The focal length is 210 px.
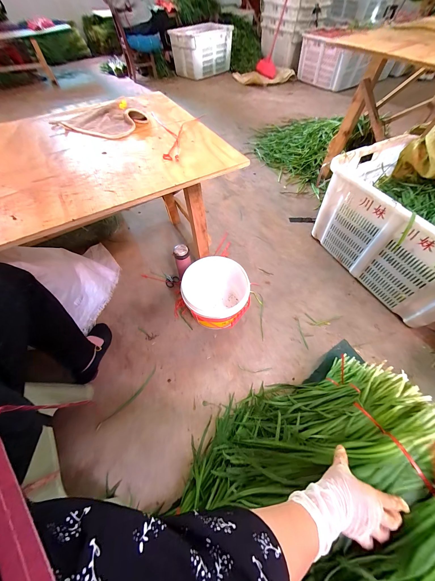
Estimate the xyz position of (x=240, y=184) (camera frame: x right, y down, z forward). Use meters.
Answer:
(0.145, -0.671, 1.339)

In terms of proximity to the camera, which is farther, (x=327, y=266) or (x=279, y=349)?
(x=327, y=266)

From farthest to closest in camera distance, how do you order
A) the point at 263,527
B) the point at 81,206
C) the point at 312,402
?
the point at 312,402 → the point at 81,206 → the point at 263,527

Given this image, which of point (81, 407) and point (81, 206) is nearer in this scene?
point (81, 206)

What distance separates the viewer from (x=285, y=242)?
3.587 feet

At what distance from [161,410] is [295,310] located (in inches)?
24.44

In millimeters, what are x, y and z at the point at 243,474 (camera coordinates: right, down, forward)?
(60, 429, 492)

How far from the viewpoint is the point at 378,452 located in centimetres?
39.6

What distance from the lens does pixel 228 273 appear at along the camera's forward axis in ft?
2.776

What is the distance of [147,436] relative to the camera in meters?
0.651

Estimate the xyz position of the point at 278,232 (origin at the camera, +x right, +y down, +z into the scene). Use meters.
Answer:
(0.331, -0.310, 1.136)

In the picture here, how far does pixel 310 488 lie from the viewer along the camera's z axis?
0.306 metres

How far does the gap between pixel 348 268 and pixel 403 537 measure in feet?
2.830

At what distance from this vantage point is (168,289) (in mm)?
929

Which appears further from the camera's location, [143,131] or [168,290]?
[168,290]

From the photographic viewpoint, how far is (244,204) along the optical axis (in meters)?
1.253

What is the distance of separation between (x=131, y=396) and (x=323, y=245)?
1069 mm

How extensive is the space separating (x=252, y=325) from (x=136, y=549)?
0.713 meters

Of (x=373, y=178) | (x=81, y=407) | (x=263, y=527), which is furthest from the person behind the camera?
(x=373, y=178)

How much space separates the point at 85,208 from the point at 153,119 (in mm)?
444

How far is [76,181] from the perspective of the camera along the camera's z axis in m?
0.480

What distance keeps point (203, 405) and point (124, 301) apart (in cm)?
53.3

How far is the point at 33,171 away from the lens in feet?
1.633
